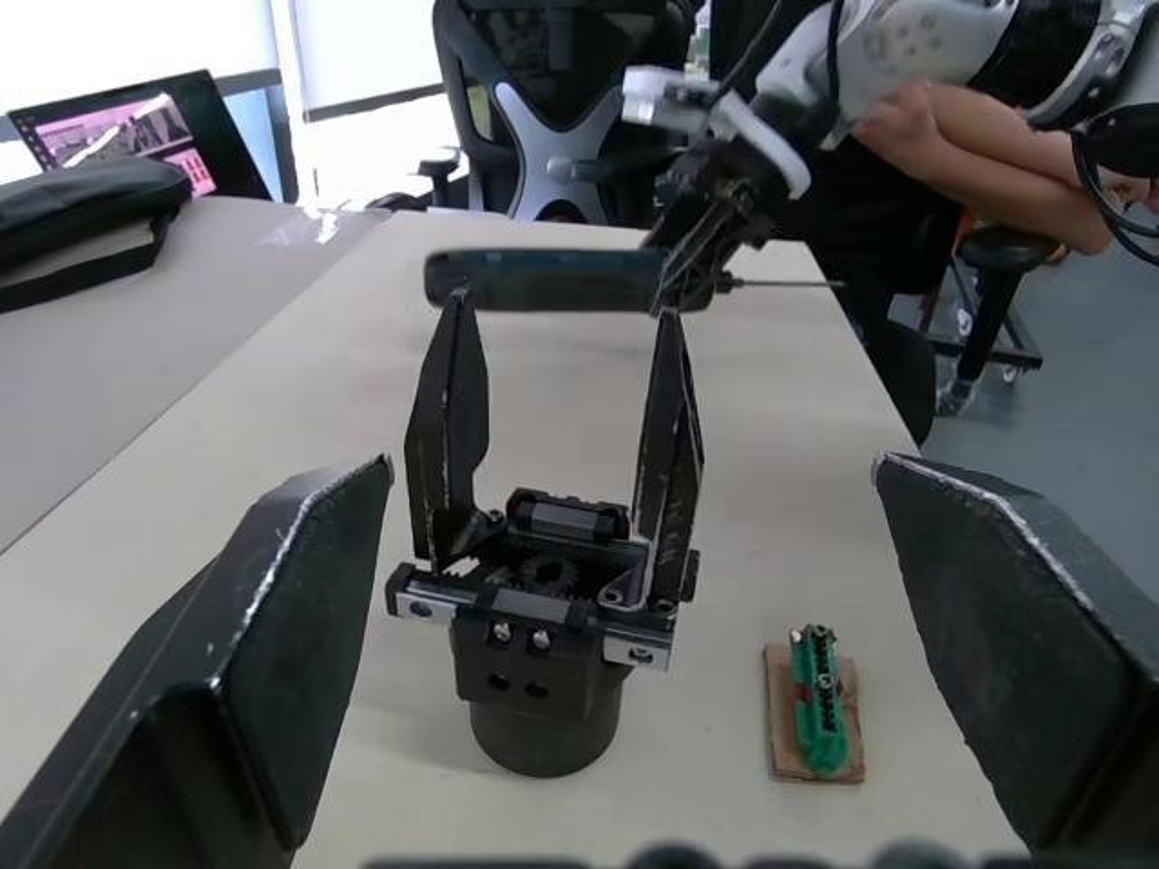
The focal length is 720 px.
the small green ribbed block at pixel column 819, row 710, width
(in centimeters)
1.4 cm
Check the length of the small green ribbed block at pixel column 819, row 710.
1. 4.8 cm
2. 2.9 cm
1
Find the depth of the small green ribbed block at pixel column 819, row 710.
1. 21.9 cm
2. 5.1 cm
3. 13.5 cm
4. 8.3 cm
1
